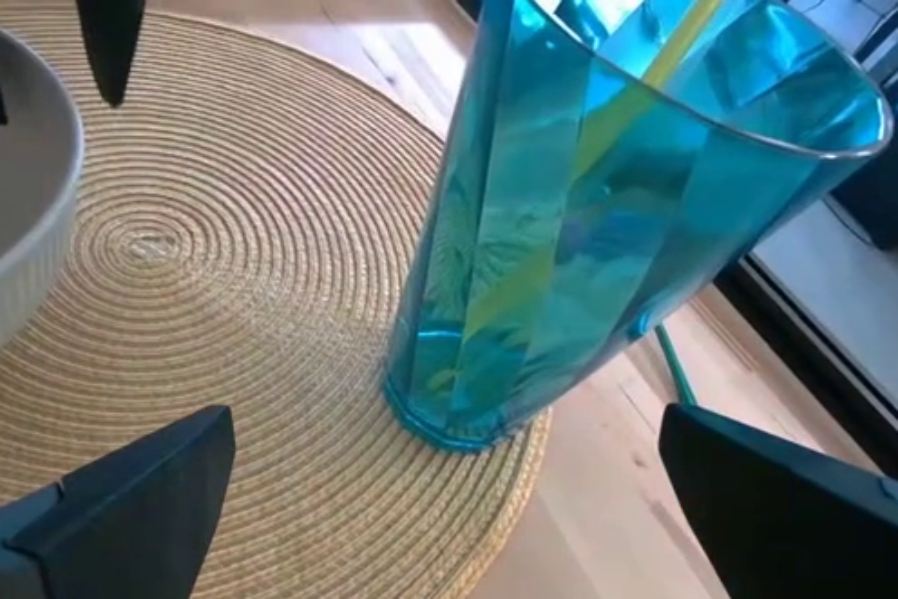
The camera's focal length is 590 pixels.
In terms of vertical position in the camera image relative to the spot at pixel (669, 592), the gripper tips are further up.
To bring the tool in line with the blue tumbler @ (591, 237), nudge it right.
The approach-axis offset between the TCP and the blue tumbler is 3.5cm.
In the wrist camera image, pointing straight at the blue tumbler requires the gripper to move up.
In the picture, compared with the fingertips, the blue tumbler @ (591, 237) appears higher.
